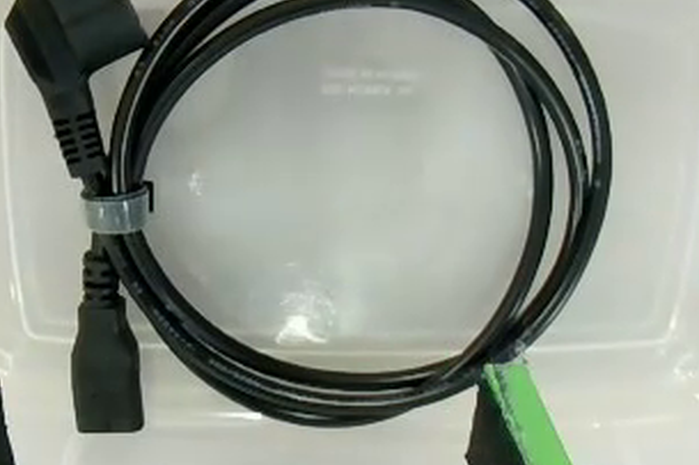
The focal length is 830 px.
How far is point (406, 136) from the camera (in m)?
0.26
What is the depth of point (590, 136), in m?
0.25
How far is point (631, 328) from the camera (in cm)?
28.0
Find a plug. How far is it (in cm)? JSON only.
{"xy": [72, 24], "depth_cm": 21.8}
